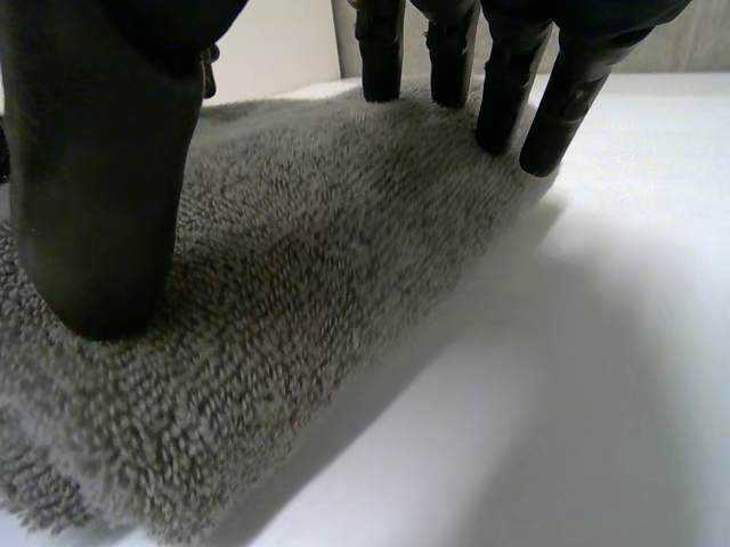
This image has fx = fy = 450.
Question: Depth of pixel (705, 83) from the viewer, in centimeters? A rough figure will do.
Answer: 48 centimeters

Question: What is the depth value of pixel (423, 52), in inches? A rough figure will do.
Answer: 30 inches

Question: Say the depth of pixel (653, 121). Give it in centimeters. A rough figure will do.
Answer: 40 centimeters

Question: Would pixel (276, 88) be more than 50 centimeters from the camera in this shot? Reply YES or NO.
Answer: YES

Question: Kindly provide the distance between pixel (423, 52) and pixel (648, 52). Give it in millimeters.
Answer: 338 millimeters

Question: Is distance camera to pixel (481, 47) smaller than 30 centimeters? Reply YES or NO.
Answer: NO

